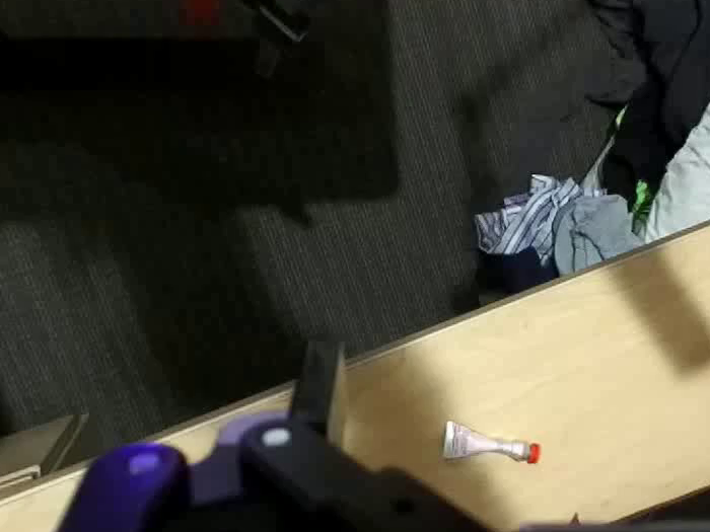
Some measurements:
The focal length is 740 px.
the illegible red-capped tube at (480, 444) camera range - 0.59m
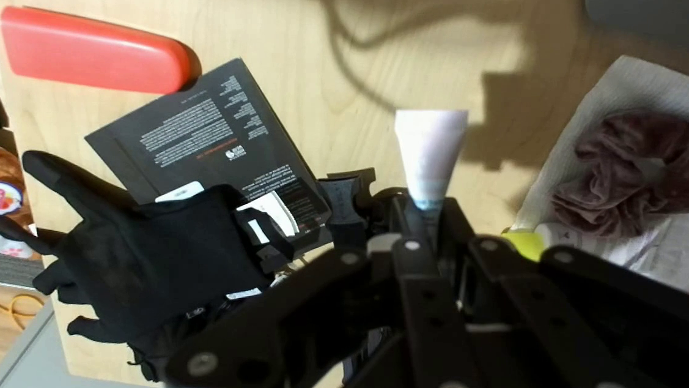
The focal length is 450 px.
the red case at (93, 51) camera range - 0.27m
